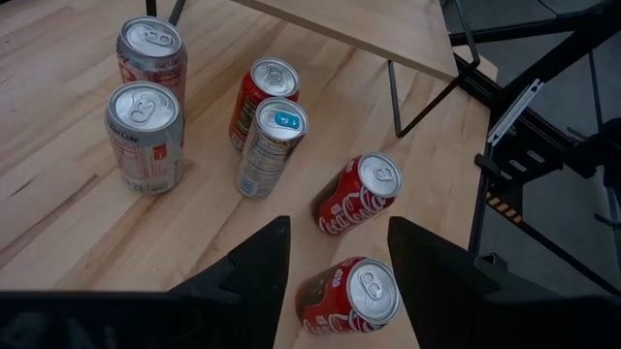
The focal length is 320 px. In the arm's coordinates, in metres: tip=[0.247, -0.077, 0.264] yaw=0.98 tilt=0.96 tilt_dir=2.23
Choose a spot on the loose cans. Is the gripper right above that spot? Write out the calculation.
Loose cans: pixel (357, 192)
Going straight down, the gripper lands at: (213, 320)
Gap right in the image: about 0.109 m
Gap up in the image: about 0.115 m
Image right, in the arm's axes = (cos(yaw), sin(yaw)) = (cos(0.98), sin(0.98)) = (0.557, 0.830)
Image up, in the arm's axes = (-sin(yaw), cos(yaw)) = (-0.830, 0.557)
Move = gap right * image right + gap up * image up = 0.109 * (0.557, 0.830) + 0.115 * (-0.830, 0.557) = (-0.035, 0.155) m
Target = tip + move = (0.247, -0.077) + (-0.035, 0.155) = (0.212, 0.078) m
Distance to move = sqrt((-0.035)^2 + 0.155^2) = 0.159 m
Lined up (within 0.02 m)? 0.159 >= 0.02, so no
